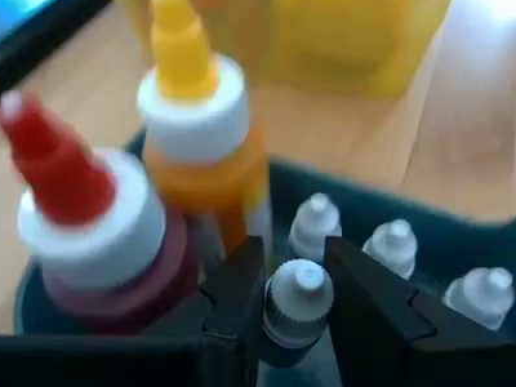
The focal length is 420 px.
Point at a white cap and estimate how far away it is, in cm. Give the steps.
Location: (391, 244)
Endpoints: (376, 229), (414, 257)
Apparent size = √((414 − 376)² + (257 − 229)²) = 47 px
Real size ≈ 1.5 cm
Depth = focal length × real size / apparent size = 420 × 1.5 / 47 = 13.4 cm
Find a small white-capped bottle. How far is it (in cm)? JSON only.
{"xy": [479, 296], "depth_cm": 12.1}
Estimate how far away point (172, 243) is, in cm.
9.7
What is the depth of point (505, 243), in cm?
13.4
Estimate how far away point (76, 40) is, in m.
0.293
